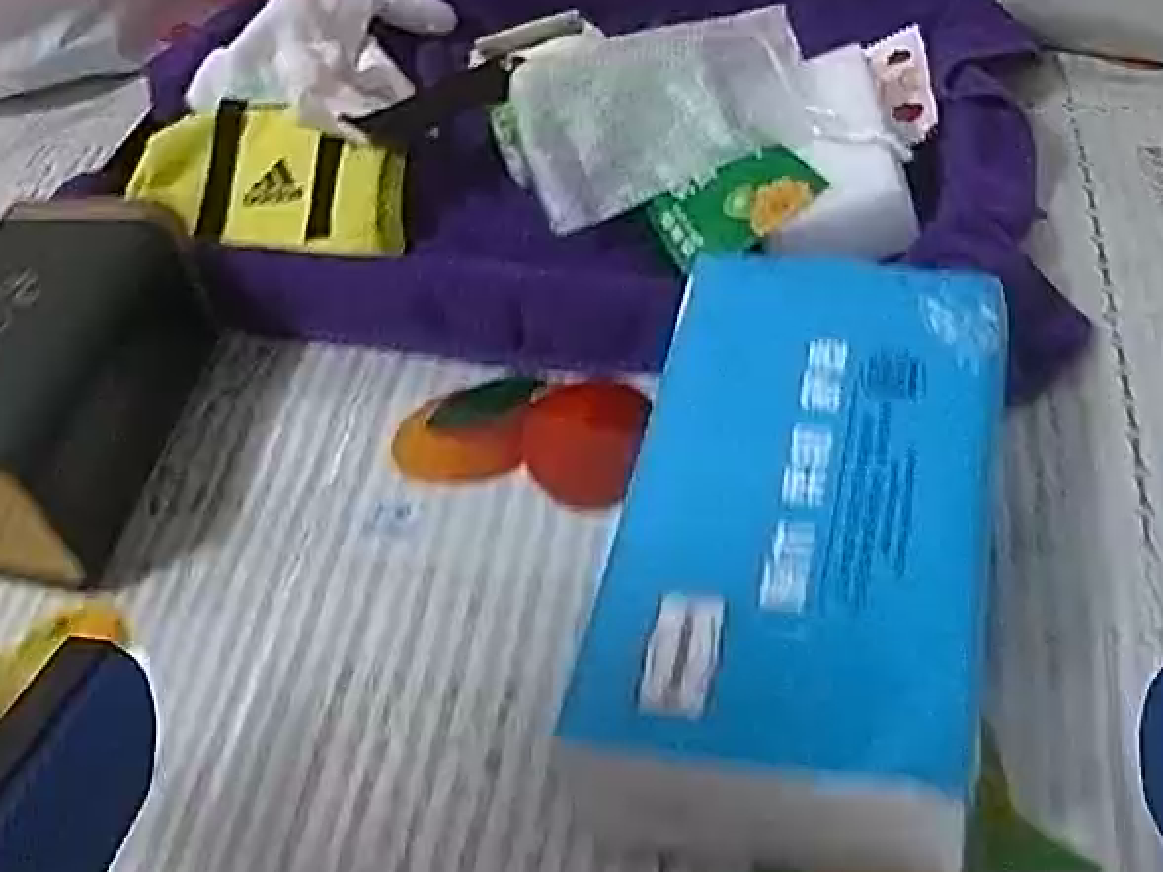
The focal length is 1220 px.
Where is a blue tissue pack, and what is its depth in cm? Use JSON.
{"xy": [794, 549], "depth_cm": 26.4}
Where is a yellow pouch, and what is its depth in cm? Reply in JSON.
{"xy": [281, 194], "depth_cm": 44.2}
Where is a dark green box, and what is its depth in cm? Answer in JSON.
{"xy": [34, 401], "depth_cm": 32.3}
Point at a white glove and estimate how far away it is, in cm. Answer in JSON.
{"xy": [320, 46], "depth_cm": 47.8}
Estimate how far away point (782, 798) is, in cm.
23.4
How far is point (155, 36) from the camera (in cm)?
57.4
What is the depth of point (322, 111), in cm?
43.4
